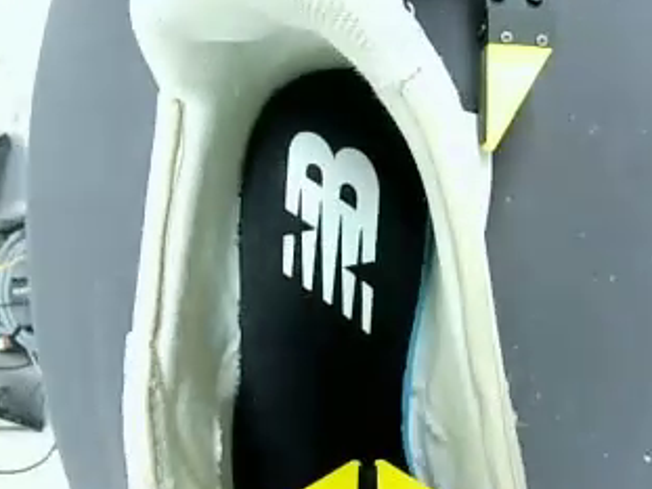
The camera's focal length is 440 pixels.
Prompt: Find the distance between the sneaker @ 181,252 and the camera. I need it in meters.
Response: 0.103

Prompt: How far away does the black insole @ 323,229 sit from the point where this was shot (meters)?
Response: 0.133

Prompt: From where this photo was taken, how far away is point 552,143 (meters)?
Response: 0.151

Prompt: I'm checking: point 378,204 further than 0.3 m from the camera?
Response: no

